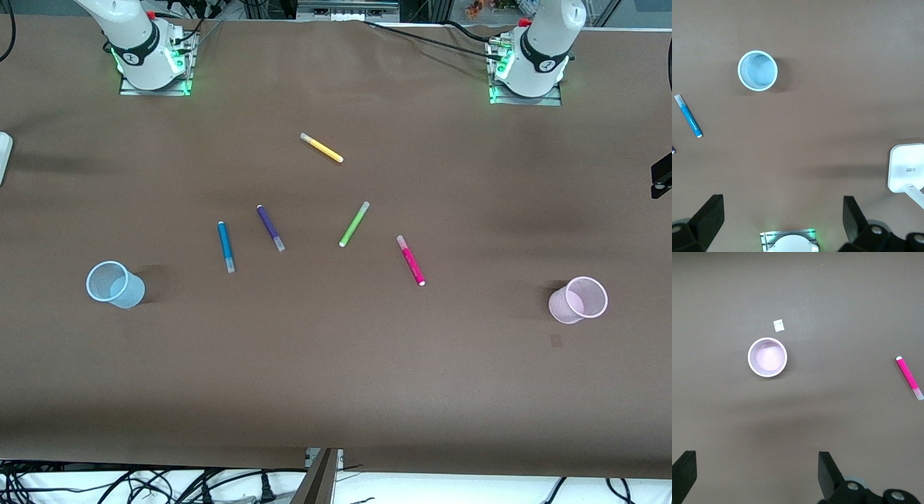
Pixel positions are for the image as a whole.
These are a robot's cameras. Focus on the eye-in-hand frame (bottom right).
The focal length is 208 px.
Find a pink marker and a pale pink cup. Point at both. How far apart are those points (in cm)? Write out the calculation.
Pink marker: pixel (909, 378), depth ≈ 54.4 cm
Pale pink cup: pixel (766, 358), depth ≈ 56.3 cm
Gap across the image ≈ 38.0 cm
Depth gap = 56.3 − 54.4 = 1.9 cm
Straight-line distance = √(gap across the image² + depth gap²) = √(38.0² + 1.9²) = 38.0 cm
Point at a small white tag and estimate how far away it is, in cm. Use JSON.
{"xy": [779, 326], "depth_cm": 55.9}
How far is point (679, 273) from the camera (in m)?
0.561
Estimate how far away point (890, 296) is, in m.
0.531
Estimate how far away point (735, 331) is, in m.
0.569
